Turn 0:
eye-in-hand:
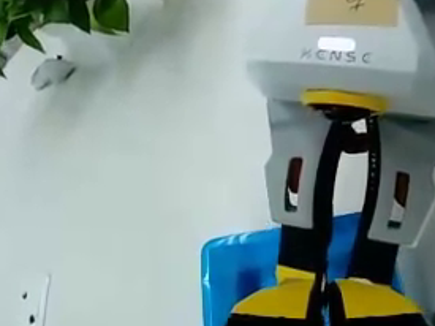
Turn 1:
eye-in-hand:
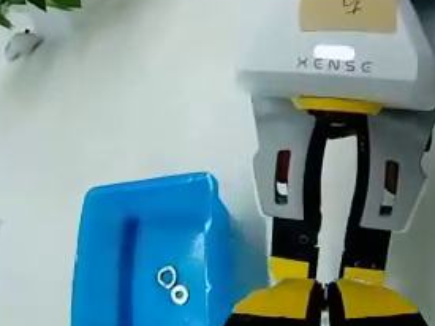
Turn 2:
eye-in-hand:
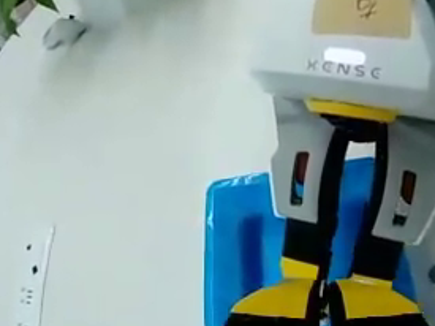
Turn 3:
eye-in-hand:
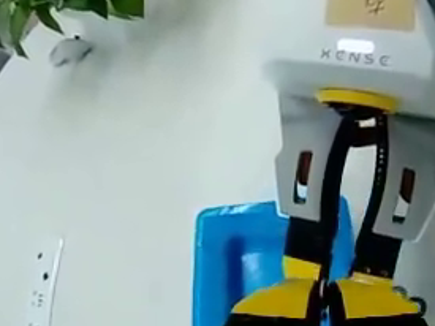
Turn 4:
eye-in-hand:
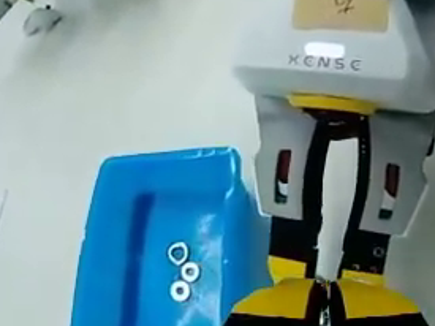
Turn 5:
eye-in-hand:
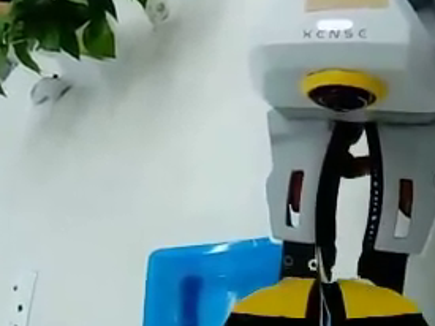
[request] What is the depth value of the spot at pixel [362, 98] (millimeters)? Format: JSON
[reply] {"estimate_mm": 97}
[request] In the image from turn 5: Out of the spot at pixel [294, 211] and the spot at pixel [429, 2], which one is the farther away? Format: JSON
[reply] {"estimate": "spot at pixel [294, 211]"}
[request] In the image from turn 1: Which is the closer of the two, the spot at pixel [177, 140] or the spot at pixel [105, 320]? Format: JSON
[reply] {"estimate": "spot at pixel [105, 320]"}
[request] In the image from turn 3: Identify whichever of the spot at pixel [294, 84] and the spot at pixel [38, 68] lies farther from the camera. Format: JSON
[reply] {"estimate": "spot at pixel [38, 68]"}
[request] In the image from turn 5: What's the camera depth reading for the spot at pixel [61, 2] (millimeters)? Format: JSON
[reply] {"estimate_mm": 457}
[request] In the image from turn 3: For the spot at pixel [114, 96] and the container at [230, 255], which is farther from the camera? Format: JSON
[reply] {"estimate": "spot at pixel [114, 96]"}
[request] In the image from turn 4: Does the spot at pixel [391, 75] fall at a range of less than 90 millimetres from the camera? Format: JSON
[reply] {"estimate": true}
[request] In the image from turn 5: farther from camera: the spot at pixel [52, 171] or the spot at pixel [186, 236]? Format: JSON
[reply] {"estimate": "spot at pixel [52, 171]"}
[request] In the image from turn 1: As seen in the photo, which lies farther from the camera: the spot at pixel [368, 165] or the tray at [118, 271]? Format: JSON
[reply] {"estimate": "tray at [118, 271]"}
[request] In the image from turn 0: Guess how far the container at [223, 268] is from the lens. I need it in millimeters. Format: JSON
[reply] {"estimate_mm": 231}
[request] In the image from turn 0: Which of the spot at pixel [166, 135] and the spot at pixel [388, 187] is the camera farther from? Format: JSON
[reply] {"estimate": "spot at pixel [166, 135]"}
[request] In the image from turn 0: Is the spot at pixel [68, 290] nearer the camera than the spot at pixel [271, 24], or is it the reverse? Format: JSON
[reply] {"estimate": "spot at pixel [271, 24]"}
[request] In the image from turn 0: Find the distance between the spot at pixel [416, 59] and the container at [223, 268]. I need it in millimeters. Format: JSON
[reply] {"estimate_mm": 195}
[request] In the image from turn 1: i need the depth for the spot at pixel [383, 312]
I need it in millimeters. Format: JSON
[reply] {"estimate_mm": 76}
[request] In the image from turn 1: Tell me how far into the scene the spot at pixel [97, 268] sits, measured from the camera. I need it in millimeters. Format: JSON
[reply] {"estimate_mm": 255}
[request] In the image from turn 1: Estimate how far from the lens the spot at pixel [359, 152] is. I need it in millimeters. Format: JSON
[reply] {"estimate_mm": 143}
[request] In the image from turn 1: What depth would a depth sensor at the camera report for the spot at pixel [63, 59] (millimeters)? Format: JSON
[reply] {"estimate_mm": 537}
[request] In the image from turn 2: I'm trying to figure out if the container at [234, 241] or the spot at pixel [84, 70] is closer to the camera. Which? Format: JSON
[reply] {"estimate": "container at [234, 241]"}
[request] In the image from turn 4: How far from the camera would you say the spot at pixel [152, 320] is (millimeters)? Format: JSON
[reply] {"estimate_mm": 239}
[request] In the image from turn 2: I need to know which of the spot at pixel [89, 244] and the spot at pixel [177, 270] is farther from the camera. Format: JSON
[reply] {"estimate": "spot at pixel [89, 244]"}
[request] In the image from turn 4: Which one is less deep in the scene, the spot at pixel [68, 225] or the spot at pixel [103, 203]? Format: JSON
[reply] {"estimate": "spot at pixel [103, 203]"}
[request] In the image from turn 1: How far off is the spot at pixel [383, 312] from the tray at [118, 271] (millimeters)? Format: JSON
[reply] {"estimate_mm": 246}
